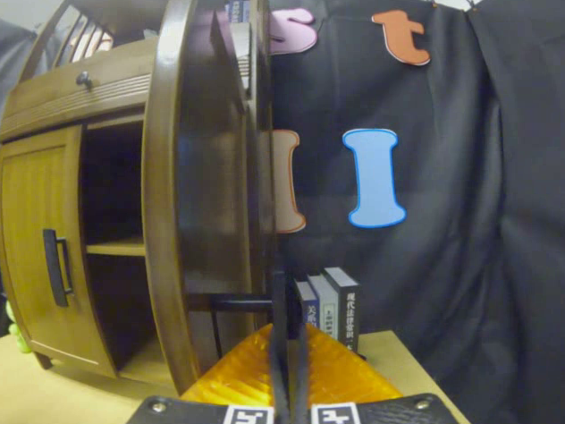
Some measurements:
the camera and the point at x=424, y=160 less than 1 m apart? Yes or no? yes
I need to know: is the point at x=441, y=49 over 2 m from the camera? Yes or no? no
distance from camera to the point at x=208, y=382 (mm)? 86
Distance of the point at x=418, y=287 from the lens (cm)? 80.4
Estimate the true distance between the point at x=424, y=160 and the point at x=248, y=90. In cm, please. 64.1
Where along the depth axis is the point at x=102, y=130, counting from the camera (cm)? 40.8
